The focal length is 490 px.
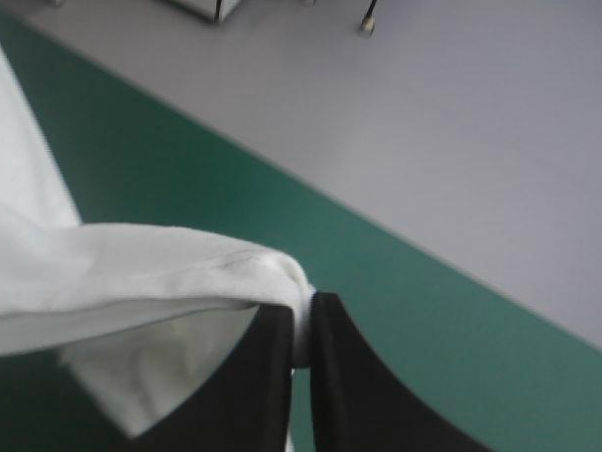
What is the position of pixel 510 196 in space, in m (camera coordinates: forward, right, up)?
(1.960, 0.829, 0.119)

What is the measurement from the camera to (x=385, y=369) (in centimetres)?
8.7

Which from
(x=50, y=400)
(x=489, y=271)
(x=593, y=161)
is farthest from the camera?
(x=593, y=161)

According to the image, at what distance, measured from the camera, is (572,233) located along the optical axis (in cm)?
192.2

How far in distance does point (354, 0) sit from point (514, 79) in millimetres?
915

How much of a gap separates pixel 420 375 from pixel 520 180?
64.73 inches

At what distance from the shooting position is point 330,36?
2.314 m

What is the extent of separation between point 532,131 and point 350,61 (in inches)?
34.83

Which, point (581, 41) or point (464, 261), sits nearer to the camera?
point (464, 261)

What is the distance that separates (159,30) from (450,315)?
184.5 cm

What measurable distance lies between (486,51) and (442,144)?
81.8 cm

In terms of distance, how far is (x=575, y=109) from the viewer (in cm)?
240.6

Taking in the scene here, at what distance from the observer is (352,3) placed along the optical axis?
2535 mm

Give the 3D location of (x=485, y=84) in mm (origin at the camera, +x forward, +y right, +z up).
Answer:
(2349, 888, 679)

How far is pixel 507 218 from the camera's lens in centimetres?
188.1

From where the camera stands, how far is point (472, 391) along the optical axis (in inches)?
24.39

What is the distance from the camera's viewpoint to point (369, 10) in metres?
2.487

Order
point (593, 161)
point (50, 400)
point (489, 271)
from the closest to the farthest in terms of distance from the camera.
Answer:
1. point (50, 400)
2. point (489, 271)
3. point (593, 161)

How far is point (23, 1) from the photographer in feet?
6.351

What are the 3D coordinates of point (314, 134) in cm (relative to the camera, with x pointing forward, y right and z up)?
(190.3, 5.4, 35.8)

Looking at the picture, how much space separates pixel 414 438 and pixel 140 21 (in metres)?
2.279

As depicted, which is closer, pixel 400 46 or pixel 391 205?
pixel 391 205

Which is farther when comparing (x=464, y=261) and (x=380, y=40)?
(x=380, y=40)
